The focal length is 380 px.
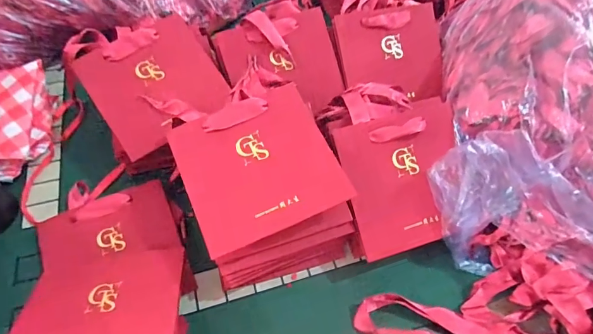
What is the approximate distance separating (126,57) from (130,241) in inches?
8.35

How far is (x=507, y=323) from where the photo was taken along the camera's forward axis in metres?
0.39

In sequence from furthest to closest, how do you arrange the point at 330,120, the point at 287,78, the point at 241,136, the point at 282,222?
the point at 287,78 → the point at 330,120 → the point at 241,136 → the point at 282,222

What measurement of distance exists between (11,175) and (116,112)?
0.17 m

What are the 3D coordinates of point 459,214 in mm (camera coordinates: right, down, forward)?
(169, 49, 391)

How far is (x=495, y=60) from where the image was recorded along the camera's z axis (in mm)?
428

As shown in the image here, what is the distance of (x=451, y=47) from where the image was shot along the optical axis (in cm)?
49.4

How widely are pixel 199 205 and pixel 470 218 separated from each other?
0.892 feet

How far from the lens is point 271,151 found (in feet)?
1.21

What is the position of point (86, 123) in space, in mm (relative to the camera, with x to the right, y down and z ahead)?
(-294, -61, 530)

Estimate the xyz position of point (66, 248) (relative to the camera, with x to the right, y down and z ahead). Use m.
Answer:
(-0.248, 0.088, 0.406)

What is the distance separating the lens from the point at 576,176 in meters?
0.36

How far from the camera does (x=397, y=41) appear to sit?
0.50 meters

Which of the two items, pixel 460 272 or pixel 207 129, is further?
pixel 460 272

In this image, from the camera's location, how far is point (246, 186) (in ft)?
1.16

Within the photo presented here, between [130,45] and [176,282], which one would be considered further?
[130,45]

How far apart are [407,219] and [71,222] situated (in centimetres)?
36.8

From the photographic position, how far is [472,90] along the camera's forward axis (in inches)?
16.80

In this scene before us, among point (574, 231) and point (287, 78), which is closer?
point (574, 231)

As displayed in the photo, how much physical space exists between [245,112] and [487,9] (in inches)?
13.27

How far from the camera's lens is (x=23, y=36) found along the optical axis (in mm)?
519

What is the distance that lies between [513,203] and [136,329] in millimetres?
369

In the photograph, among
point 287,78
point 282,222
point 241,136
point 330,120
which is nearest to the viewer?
point 282,222
